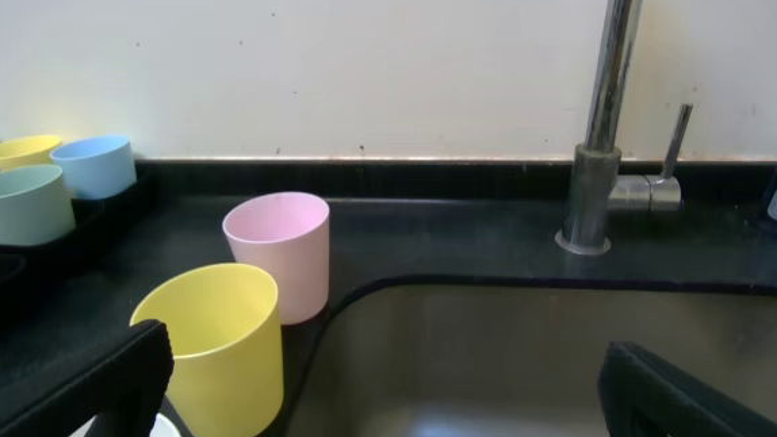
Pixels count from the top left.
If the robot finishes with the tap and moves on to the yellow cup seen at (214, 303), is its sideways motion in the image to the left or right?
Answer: left
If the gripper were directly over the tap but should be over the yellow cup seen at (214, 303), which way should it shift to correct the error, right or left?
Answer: left
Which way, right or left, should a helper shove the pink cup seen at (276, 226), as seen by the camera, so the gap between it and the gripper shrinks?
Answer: right
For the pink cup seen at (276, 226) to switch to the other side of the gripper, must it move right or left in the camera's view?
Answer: right
